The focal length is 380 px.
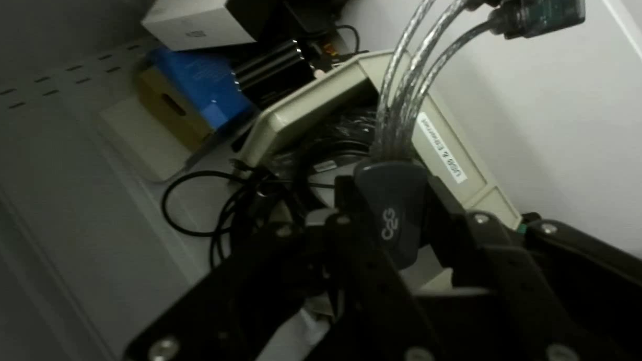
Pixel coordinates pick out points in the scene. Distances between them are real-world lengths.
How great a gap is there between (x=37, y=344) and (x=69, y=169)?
214 millimetres

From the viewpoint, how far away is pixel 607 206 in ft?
0.986

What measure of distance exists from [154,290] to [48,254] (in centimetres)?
13.2

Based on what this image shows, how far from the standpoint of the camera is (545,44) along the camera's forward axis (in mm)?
279

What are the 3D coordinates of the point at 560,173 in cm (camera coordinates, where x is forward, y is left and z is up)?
(31.9, -20.1, 0.6)

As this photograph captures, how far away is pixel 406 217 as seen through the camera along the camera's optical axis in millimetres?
154

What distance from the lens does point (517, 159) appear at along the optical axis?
1.127 ft

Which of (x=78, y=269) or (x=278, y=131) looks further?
(x=78, y=269)

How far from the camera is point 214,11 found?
0.387 m

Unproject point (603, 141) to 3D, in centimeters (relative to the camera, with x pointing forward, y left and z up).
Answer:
(28.1, -21.0, 2.9)

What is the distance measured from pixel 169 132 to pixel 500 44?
449mm

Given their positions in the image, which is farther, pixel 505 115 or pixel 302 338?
pixel 302 338

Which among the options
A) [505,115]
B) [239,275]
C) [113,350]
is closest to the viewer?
[239,275]

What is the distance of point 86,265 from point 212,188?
0.185 meters

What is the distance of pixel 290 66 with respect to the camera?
1.494 feet

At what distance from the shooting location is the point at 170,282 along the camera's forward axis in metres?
0.522

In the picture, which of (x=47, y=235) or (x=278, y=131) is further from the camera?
(x=47, y=235)

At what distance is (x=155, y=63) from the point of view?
0.519 meters

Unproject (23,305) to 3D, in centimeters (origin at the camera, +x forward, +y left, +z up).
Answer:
(44.2, 33.9, -14.3)

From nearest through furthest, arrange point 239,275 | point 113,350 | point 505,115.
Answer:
point 239,275 < point 505,115 < point 113,350

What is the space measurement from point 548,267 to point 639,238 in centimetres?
25.1

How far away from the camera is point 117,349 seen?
48.4cm

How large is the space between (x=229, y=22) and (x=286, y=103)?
124mm
